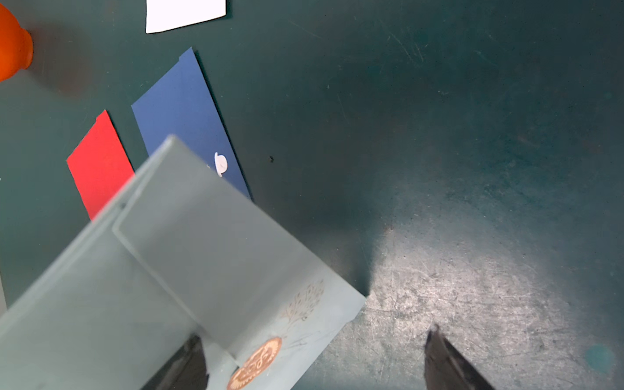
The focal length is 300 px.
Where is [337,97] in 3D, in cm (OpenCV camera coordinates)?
(2.1, -7.4, 23.7)

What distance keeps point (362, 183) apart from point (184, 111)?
0.200 meters

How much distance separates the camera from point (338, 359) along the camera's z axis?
260 millimetres

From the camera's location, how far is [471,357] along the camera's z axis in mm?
216

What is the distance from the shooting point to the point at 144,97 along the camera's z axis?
1.071 ft

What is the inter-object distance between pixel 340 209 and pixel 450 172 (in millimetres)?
86

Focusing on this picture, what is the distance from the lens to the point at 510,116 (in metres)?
0.192

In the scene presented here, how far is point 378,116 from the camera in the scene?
0.740 feet

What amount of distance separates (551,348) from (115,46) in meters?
0.484

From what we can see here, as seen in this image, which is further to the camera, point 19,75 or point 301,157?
point 19,75

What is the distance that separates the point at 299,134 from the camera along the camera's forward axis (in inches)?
9.98

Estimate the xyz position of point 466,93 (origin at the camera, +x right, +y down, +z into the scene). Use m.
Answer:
(0.105, -0.065, 0.200)

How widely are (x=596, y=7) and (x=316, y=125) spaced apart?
0.183 meters

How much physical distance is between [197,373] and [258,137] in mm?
204

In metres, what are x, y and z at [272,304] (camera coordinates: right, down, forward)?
(-0.016, 0.041, 0.120)

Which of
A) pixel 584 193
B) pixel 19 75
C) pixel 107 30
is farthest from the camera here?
pixel 19 75

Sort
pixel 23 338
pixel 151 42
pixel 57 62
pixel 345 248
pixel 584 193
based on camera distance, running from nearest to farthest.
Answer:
pixel 23 338
pixel 584 193
pixel 345 248
pixel 151 42
pixel 57 62

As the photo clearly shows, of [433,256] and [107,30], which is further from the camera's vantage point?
[107,30]

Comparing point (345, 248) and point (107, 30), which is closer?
point (345, 248)

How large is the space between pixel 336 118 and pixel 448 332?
6.81 inches

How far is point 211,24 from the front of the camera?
280 millimetres

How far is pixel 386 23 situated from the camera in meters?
0.216

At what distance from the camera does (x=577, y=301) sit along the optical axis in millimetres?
187
